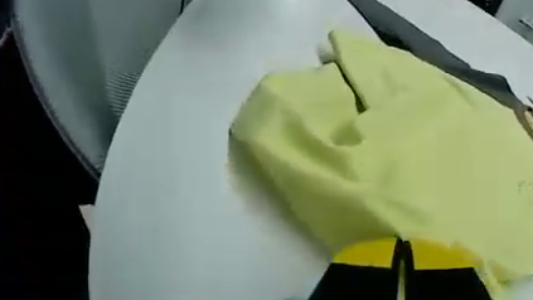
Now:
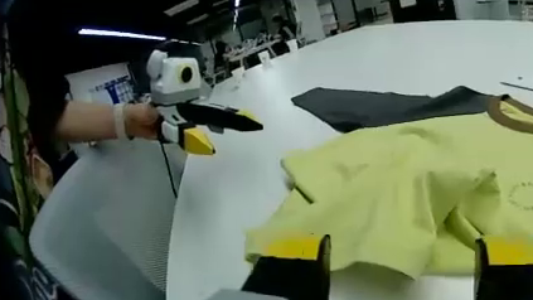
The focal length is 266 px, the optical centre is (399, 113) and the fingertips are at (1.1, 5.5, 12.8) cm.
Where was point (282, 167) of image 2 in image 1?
[329, 38]
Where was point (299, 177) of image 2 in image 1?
[345, 57]
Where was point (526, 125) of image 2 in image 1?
out of view
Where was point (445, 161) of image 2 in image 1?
[473, 126]
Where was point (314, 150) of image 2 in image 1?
[363, 41]
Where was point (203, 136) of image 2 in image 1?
out of view
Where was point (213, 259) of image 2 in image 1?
[208, 84]
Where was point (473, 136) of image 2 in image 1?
[499, 121]
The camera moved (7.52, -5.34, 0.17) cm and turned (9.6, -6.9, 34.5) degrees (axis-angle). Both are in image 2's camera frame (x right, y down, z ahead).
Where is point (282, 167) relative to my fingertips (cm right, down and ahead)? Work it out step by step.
Same point in image 1: (329, 38)
Lens distortion: too large to triangulate
Depth: about 29.4 cm
Right of the camera: about -14.0 cm
Down from the camera: about 6.4 cm
From the fingertips = (right, down, depth) - fingertips = (-14.0, 6.4, 29.4) - (1.1, 5.5, 12.8) = (-15.1, 0.9, 16.6) cm
Between the fingers? no
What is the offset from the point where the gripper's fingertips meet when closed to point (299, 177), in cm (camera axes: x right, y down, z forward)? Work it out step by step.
Same point in image 1: (345, 57)
Lens distortion: too large to triangulate
Depth: about 27.7 cm
Right of the camera: about -11.2 cm
Down from the camera: about 7.1 cm
From the fingertips = (right, down, depth) - fingertips = (-11.2, 7.1, 27.7) - (1.1, 5.5, 12.8) = (-12.3, 1.6, 14.9) cm
Between the fingers? no
